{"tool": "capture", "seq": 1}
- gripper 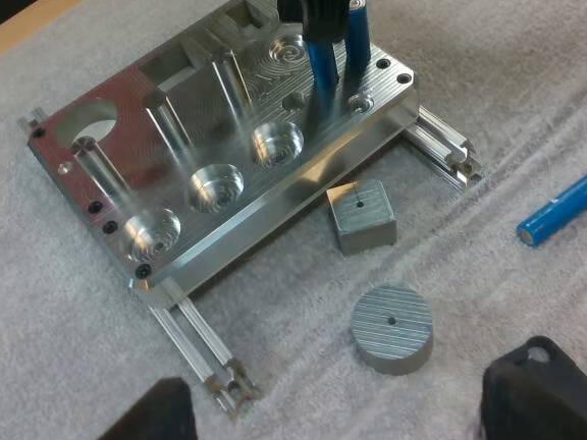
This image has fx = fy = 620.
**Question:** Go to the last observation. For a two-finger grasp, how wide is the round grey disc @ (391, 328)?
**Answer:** 4.9cm

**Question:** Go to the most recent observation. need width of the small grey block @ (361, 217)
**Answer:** 4.2cm

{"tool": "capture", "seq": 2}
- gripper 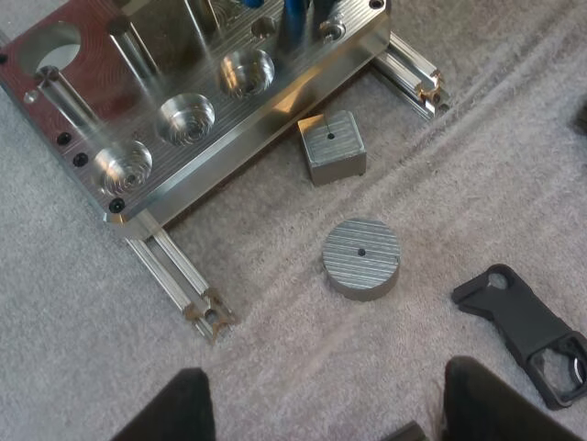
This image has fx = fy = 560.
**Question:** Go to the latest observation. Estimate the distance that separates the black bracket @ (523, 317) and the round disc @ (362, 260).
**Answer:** 10.3cm

